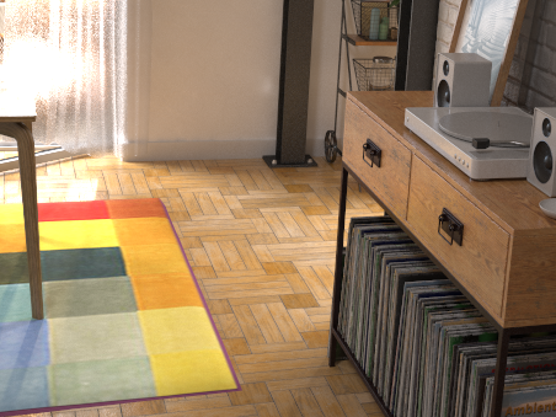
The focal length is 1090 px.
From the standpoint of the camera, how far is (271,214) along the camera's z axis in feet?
17.0

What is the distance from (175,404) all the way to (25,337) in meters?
0.67

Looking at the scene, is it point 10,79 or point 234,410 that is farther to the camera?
point 10,79

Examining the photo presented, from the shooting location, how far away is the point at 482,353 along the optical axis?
8.70ft

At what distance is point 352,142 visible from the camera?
135 inches

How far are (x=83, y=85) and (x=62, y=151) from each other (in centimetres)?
38

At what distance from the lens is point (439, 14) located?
3869 millimetres

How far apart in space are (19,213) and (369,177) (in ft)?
7.41

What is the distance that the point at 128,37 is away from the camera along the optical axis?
5648 mm

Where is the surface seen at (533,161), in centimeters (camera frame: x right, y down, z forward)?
(62, -11, 261)

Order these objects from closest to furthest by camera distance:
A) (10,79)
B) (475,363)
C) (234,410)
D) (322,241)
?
(475,363) → (234,410) → (10,79) → (322,241)

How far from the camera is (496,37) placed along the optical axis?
3.19 m

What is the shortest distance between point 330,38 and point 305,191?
0.93 m

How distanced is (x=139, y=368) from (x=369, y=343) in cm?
80

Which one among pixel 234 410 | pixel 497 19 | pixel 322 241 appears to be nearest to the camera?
pixel 497 19

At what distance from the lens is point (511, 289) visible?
7.75 ft

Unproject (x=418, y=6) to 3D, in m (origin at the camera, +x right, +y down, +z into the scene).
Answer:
(0.51, -0.73, 3.87)

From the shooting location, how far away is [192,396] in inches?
141

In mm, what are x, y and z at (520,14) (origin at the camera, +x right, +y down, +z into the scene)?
(695, -556, 3047)

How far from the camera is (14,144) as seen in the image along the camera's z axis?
563 cm

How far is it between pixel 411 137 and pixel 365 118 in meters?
0.32

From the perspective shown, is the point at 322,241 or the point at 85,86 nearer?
the point at 322,241
